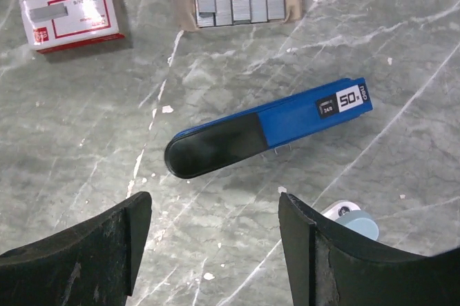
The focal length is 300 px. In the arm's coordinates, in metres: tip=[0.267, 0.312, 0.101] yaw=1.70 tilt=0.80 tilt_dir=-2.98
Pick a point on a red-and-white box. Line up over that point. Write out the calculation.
Red-and-white box: at (66, 24)
Spot straight below the gripper: (223, 178)
Gap right in the picture ≈ -0.114 m
Gap up in the picture ≈ 0.117 m
Picture right, in the arm's axes = (cos(yaw), sin(yaw)) = (cos(1.70), sin(1.70)) = (-0.129, 0.992)
Picture up, in the arm's axes = (-sin(yaw), cos(yaw)) = (-0.992, -0.129)
Move = gap right * picture right + gap up * picture up = -0.114 * (-0.129, 0.992) + 0.117 * (-0.992, -0.129) = (-0.101, -0.128) m
Goal = tip + move = (0.267, 0.312) + (-0.101, -0.128) = (0.166, 0.184) m
Distance to move = sqrt((-0.101)^2 + (-0.128)^2) = 0.163 m
Lined up already (within 0.02 m)? 0.163 >= 0.02, so no
